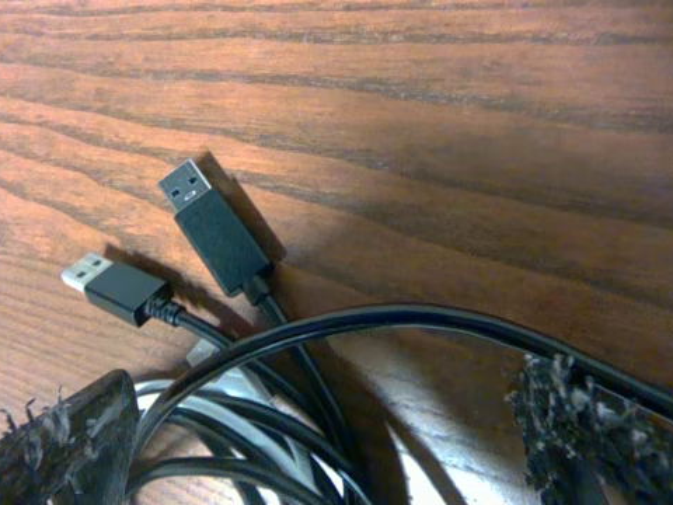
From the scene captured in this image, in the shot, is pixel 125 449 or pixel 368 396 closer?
pixel 125 449

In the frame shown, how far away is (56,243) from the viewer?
155 millimetres

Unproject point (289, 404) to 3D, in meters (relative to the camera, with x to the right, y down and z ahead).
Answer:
(-0.012, 0.039, 0.116)

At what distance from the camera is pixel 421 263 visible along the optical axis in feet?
0.356

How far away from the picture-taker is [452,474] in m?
0.104

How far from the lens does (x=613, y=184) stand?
95 mm

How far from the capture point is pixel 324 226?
11.8cm

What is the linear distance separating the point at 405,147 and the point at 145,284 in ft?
0.271

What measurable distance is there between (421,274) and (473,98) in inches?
1.65

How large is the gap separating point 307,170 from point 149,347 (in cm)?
7.4

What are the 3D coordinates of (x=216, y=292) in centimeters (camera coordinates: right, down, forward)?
(-3.5, 1.1, 13.0)

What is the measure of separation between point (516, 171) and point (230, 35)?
0.088 m

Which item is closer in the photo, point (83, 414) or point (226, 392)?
point (83, 414)

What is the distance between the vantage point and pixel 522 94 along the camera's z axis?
0.332ft

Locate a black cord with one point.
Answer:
[435,323]

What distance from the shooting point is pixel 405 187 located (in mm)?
110

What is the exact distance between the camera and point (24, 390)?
0.524 feet
